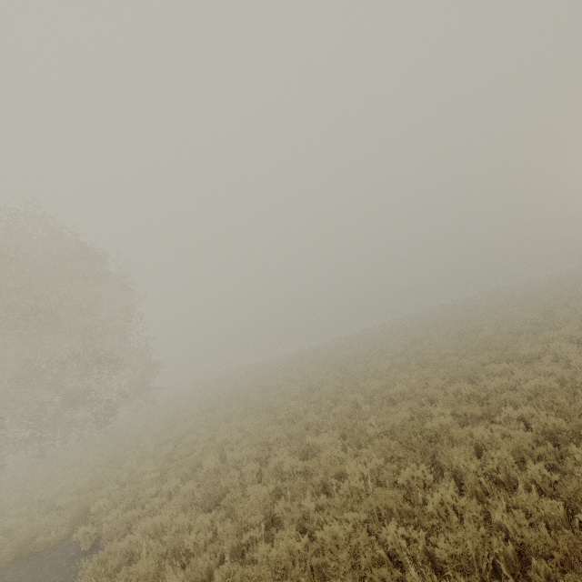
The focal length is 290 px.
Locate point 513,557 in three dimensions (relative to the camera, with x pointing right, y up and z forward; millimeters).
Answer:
(2891, -3470, 3783)

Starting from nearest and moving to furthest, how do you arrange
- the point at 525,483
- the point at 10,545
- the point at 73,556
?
the point at 525,483 → the point at 73,556 → the point at 10,545

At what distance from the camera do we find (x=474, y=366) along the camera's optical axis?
10570 mm

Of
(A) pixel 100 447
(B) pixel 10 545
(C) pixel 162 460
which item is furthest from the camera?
(A) pixel 100 447

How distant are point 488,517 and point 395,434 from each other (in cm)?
364

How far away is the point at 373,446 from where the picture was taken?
7207 mm

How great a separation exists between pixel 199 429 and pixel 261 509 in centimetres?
971

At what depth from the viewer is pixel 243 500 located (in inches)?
265

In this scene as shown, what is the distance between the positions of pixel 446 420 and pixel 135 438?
1734 centimetres

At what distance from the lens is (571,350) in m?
9.71

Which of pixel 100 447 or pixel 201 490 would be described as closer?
pixel 201 490

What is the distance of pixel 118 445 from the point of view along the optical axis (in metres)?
16.3

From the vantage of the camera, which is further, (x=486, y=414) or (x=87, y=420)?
(x=87, y=420)

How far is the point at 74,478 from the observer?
12562 millimetres

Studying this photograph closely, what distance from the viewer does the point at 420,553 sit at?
4133 mm

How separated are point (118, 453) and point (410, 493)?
15870 millimetres

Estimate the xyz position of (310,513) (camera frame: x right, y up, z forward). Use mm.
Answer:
(415, -4719, 6176)

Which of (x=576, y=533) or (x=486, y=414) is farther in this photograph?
(x=486, y=414)

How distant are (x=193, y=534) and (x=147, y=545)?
5.53ft

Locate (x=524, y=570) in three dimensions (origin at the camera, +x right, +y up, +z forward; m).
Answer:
(3.03, -3.63, 3.78)

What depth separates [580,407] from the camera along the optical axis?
6273 millimetres

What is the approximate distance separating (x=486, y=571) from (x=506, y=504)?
5.36 ft

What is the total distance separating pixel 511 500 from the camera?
15.8 feet
